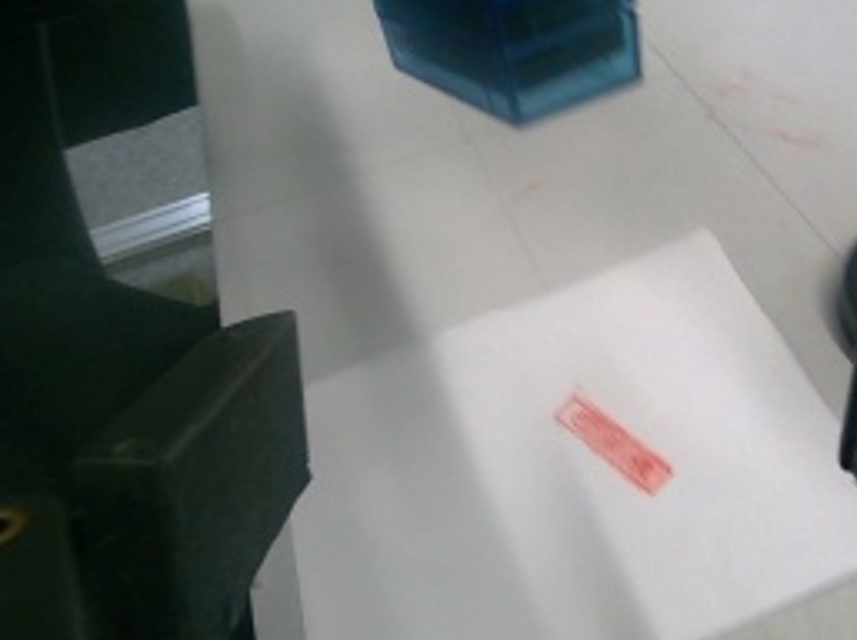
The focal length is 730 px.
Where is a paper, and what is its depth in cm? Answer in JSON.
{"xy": [508, 578], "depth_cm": 18.3}
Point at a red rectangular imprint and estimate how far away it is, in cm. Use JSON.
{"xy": [621, 448], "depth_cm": 20.0}
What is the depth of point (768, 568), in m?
0.176
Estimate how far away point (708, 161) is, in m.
0.267
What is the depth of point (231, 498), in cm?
8.0
